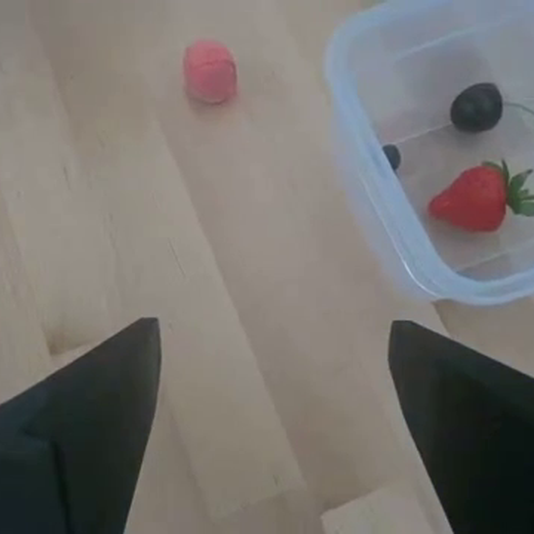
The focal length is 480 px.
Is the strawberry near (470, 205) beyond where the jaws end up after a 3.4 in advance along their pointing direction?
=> yes
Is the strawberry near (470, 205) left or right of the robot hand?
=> right
